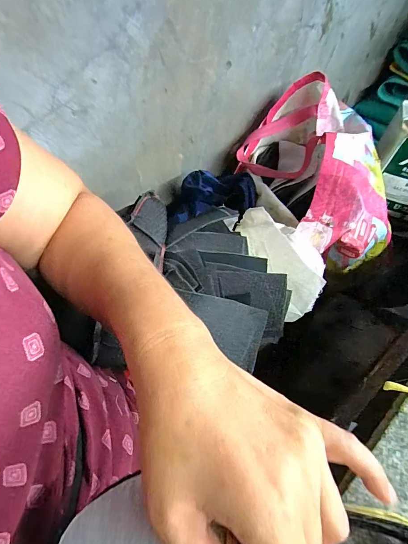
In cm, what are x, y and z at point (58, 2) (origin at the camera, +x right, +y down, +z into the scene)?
(-14.7, -27.2, 32.8)

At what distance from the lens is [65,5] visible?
0.333 metres

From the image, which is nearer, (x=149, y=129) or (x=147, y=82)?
(x=147, y=82)

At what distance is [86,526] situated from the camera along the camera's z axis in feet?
0.580

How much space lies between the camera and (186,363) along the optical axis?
0.515 ft

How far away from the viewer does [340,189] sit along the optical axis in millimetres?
460

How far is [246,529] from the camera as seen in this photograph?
122mm

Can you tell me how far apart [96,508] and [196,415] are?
0.331ft

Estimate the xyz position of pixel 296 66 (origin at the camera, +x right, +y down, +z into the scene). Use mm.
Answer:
(182, -400, 628)

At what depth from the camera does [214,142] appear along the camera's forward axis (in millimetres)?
615

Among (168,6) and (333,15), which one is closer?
(168,6)

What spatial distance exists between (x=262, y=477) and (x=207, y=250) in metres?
0.285

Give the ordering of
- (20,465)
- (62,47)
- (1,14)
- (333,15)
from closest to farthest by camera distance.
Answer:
(20,465), (1,14), (62,47), (333,15)

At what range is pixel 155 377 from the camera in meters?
0.154

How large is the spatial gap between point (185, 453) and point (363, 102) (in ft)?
3.149

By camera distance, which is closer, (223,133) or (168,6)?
(168,6)

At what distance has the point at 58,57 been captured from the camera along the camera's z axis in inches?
14.30

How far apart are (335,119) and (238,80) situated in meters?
0.196

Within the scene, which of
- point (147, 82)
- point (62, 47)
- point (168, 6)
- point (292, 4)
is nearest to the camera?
point (62, 47)

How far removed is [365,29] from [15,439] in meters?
0.888

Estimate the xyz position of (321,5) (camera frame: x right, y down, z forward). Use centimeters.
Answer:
(19.8, -44.8, 54.1)

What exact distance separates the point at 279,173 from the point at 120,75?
0.317m

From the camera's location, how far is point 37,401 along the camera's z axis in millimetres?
189
